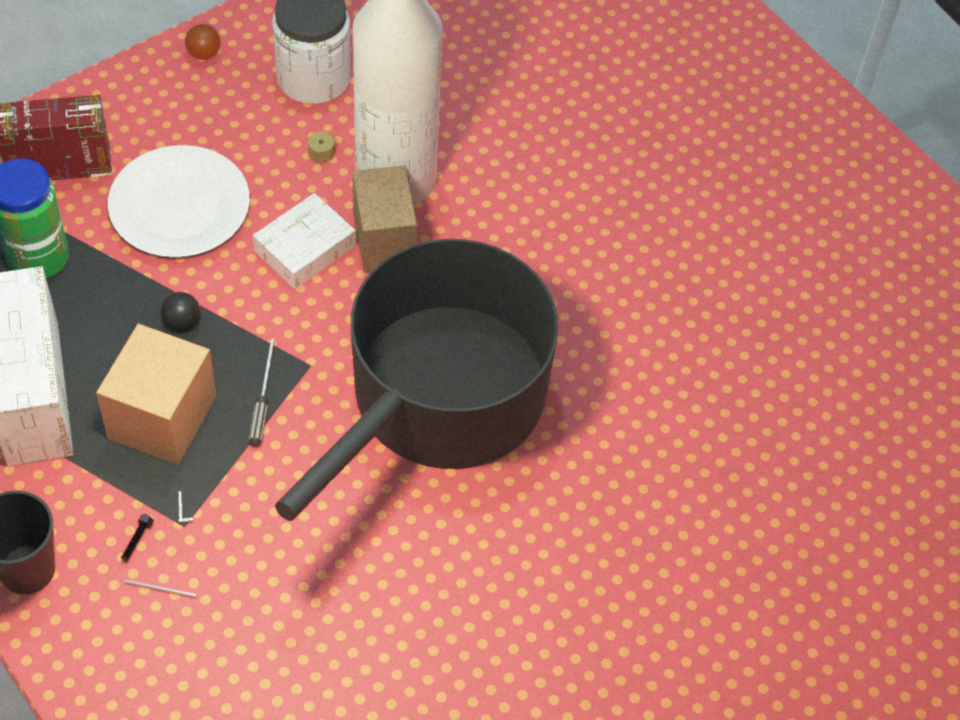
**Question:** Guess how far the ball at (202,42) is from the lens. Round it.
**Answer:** Around 7 feet

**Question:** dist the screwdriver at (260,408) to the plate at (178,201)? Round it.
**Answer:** Around 1 foot

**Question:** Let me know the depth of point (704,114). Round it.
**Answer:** Around 7 feet

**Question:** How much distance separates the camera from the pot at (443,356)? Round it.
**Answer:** Around 6 feet

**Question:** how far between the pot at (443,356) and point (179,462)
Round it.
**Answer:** Around 1 foot

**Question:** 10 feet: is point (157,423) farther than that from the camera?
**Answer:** Nope

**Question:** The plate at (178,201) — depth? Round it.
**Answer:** Around 6 feet

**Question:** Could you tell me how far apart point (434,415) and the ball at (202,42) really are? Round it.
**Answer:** Around 2 feet

